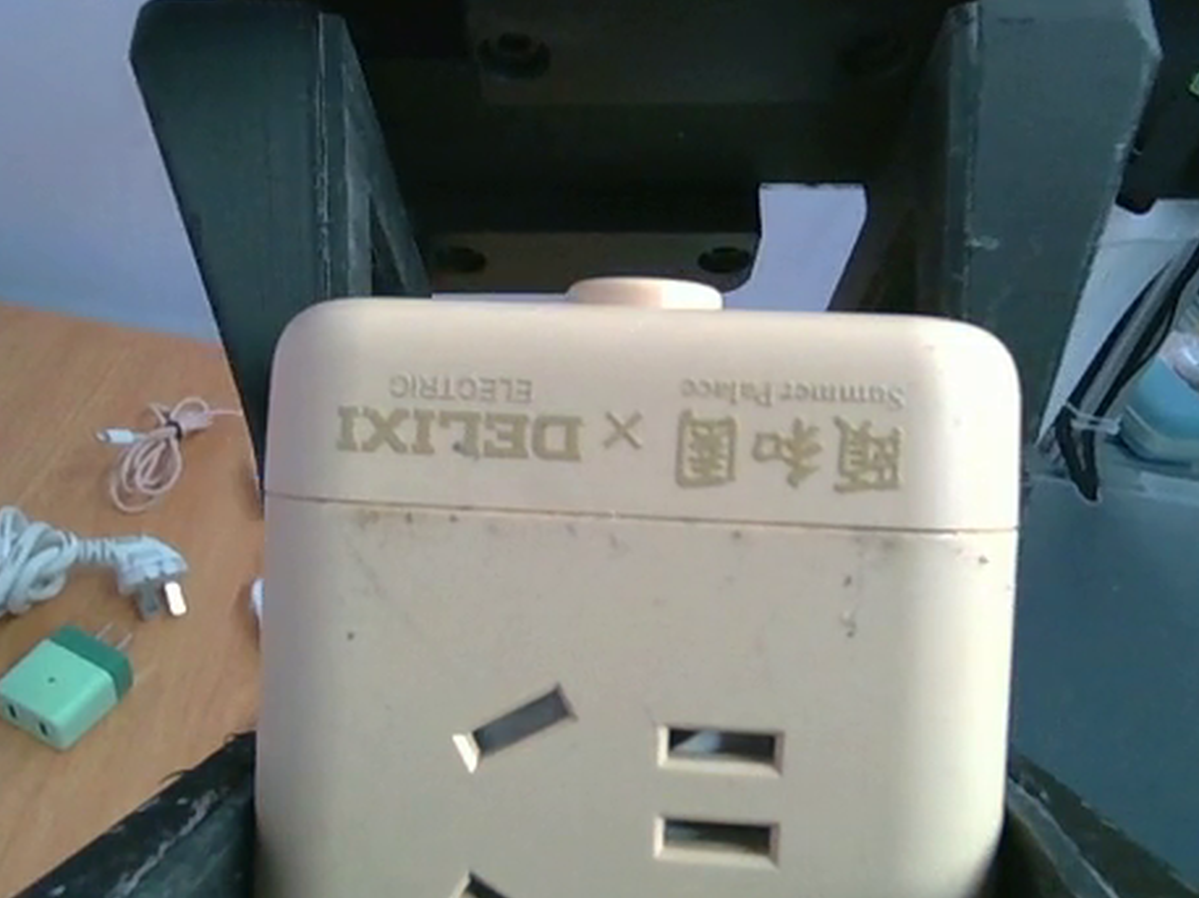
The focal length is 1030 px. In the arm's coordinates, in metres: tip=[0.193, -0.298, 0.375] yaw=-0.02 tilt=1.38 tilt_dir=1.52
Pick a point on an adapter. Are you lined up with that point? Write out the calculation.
Adapter: at (640, 592)
Spot straight below the gripper: (618, 792)
Offset right in the picture ≈ -0.005 m (measured parallel to the ground, though from here the point appears right of the landing spot)
Offset up in the picture ≈ -0.005 m (measured parallel to the ground, though from here the point appears above the landing spot)
Picture right, in the arm's axes = (cos(yaw), sin(yaw)) = (cos(-0.02), sin(-0.02)) = (1.000, -0.020)
Picture up, in the arm's axes = (-sin(yaw), cos(yaw)) = (0.020, 1.000)
Move = offset right × picture right + offset up × picture up = -0.005 × (1.000, -0.020) + (-0.005) × (0.020, 1.000) = (-0.005, -0.005) m
Goal = tip + move = (0.193, -0.298) + (-0.005, -0.005) = (0.188, -0.303) m
Distance to move = √((-0.005)² + (-0.005)²) = 0.007 m
Lined up (within 0.02 m)? 0.007 < 0.02, so yes
